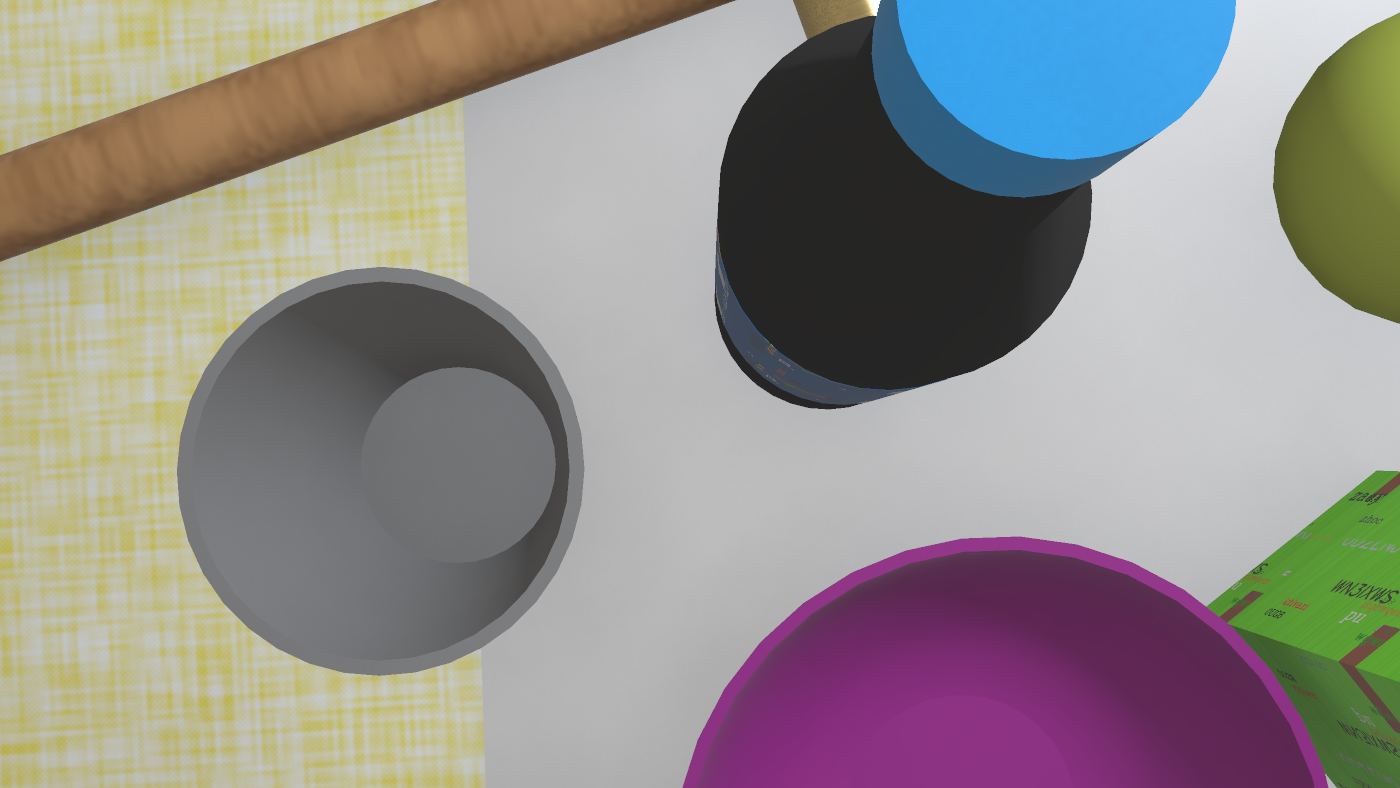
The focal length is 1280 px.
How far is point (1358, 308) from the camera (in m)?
0.317
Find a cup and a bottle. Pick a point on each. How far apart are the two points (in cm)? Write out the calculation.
Cup: pixel (380, 471), depth ≈ 33.9 cm
Bottle: pixel (935, 181), depth ≈ 13.5 cm
Offset across the image ≈ 11.7 cm
Depth offset = 33.9 − 13.5 = 20.4 cm
Distance = √(offset across the image² + depth offset²) = √(11.7² + 20.4²) = 23.5 cm
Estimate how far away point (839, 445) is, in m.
0.342
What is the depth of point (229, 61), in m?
0.349
